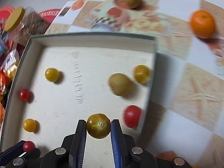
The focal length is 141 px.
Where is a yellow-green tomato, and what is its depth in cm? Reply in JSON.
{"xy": [99, 126], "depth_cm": 11.4}
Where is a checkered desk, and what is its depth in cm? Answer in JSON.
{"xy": [188, 81], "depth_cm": 14.2}
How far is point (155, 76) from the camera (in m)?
0.160
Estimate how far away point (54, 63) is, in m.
0.223
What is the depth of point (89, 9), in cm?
22.9
